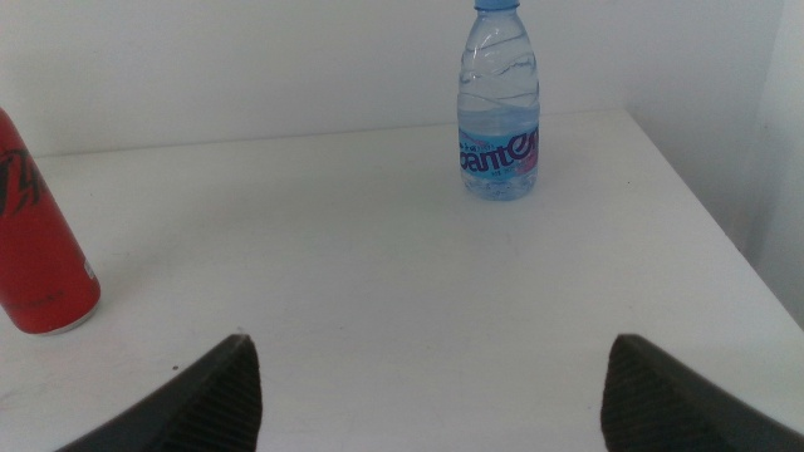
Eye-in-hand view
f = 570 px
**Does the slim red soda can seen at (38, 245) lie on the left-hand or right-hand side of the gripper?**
Left.

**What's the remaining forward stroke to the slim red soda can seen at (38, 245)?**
Approx. 0.224 metres.

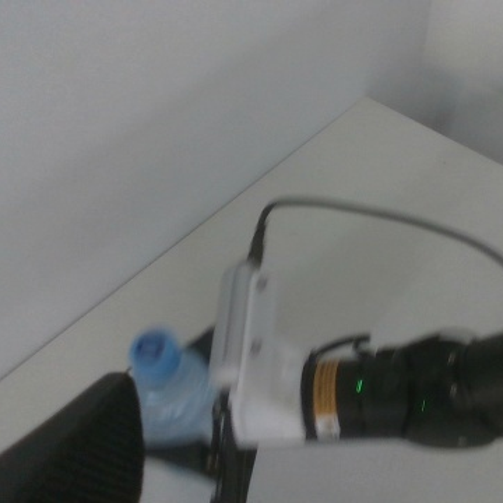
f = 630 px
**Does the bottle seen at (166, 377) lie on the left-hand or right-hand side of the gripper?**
Left.

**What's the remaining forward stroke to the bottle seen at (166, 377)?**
Approx. 0.261 metres.

